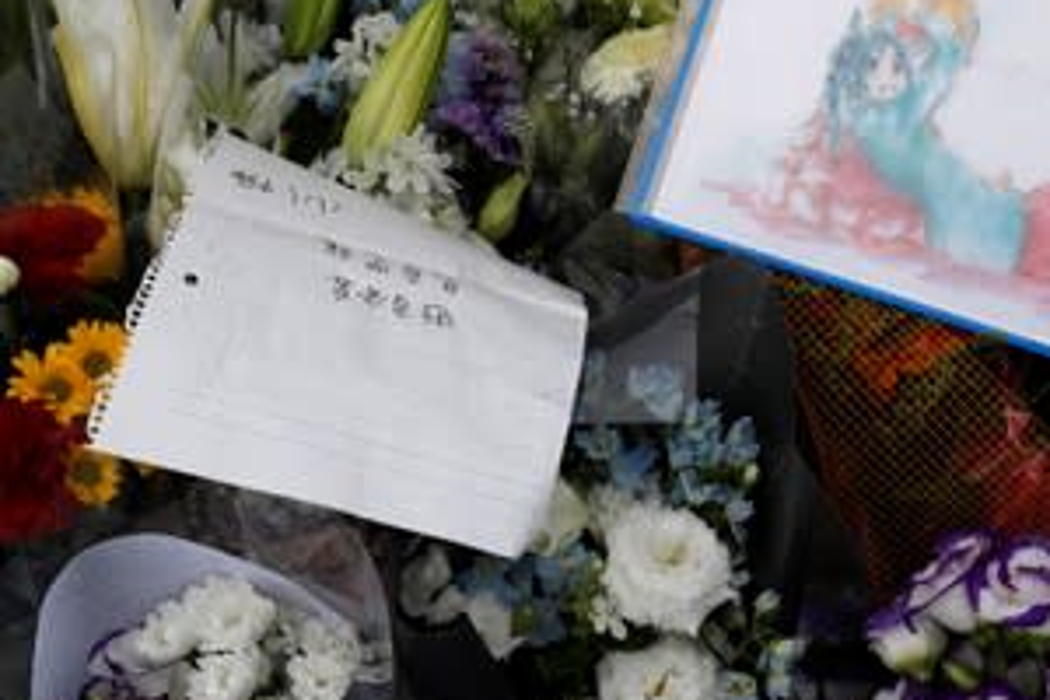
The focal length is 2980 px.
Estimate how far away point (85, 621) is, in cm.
140.2
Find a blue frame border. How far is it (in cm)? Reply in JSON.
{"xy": [904, 302], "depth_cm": 154.0}
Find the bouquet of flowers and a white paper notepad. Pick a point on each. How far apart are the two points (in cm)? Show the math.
Bouquet of flowers: pixel (631, 589), depth ≈ 140.5 cm
White paper notepad: pixel (348, 358), depth ≈ 138.4 cm
Difference in the image plane ≈ 17.1 cm
Depth difference = 140.5 − 138.4 = 2.1 cm
Distance = √(difference in the image plane² + depth difference²) = √(17.1² + 2.1²) = 17.2 cm
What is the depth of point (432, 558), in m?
1.449
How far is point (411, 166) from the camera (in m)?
1.487
